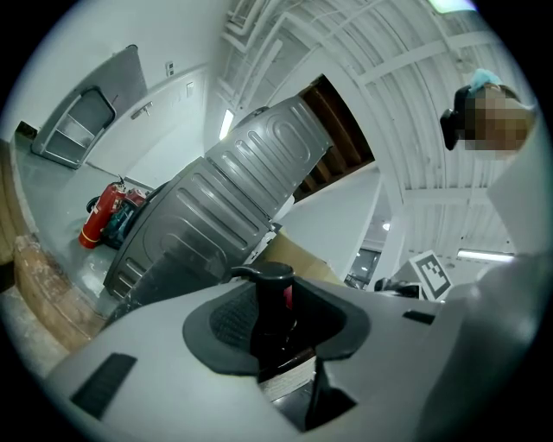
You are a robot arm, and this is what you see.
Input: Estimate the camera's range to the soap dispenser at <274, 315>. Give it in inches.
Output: 3.7 in.
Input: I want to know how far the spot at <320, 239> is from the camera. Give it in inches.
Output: Roughly 57.3 in from the viewpoint.
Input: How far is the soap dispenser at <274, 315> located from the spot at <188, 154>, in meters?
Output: It comes to 3.988 m.
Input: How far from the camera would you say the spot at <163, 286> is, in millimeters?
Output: It's about 437 mm away.
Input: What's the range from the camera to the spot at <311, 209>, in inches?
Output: 79.1 in or so.
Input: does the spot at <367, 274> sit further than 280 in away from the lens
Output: No.
